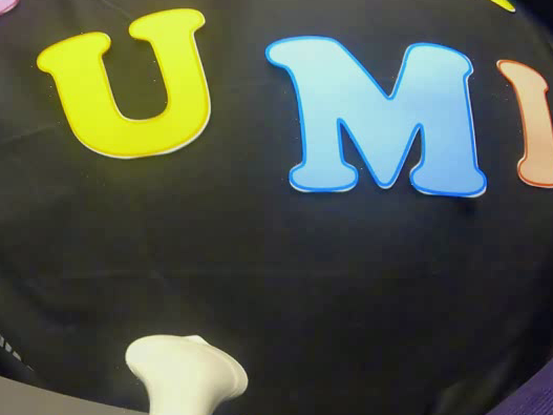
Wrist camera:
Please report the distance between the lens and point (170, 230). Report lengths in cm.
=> 60.9
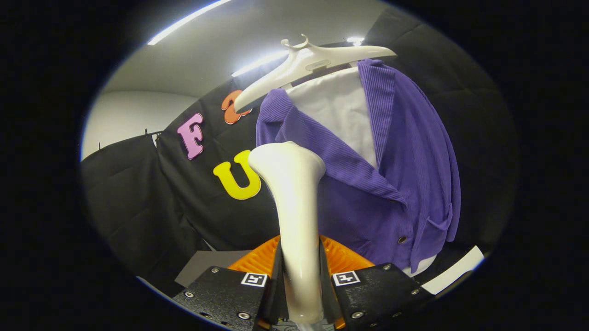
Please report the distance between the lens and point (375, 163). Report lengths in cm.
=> 20.3
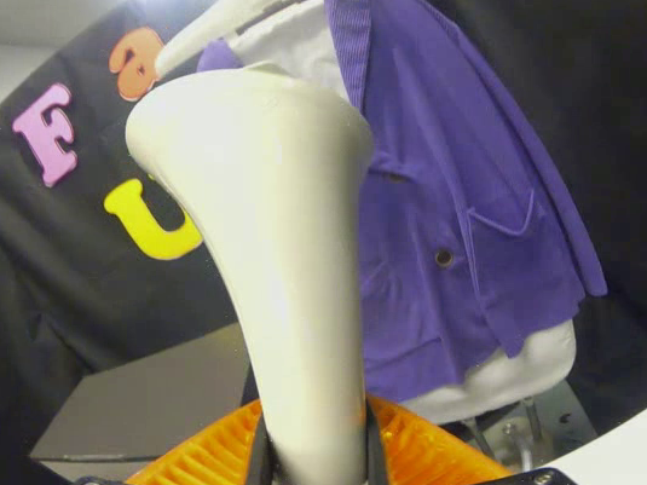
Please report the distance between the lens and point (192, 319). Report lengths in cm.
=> 113.5
